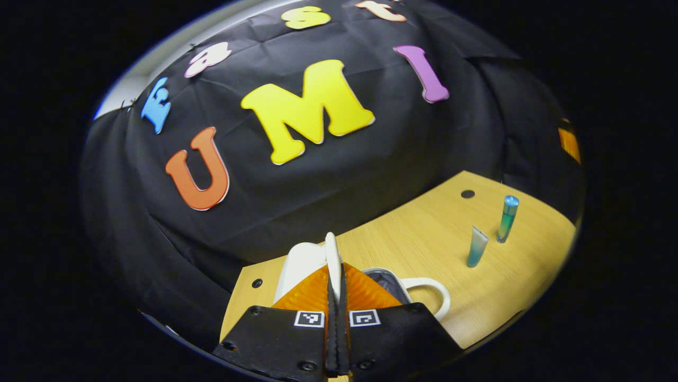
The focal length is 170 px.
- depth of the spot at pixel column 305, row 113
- Its depth is about 17.2 in.
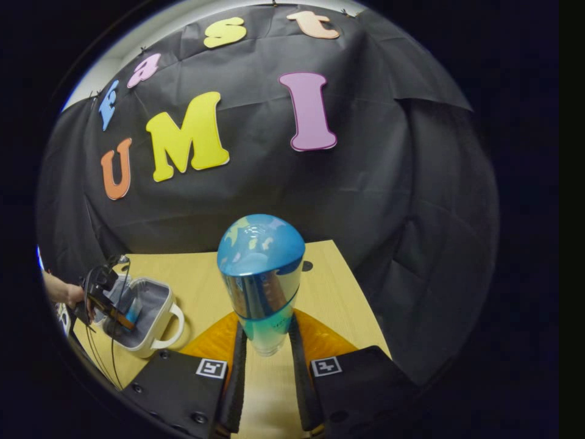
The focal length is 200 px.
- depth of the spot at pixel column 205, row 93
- Its depth is about 20.6 in.
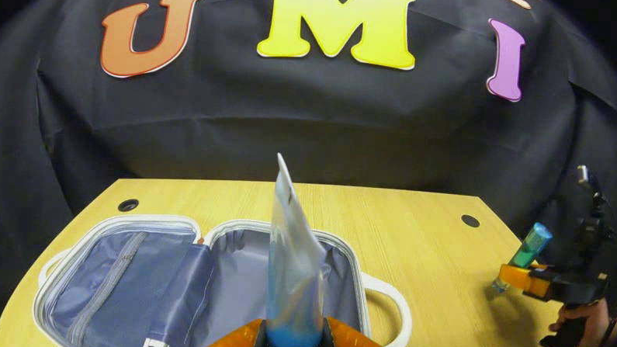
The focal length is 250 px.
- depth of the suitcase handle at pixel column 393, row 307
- Its depth is about 10.6 in.
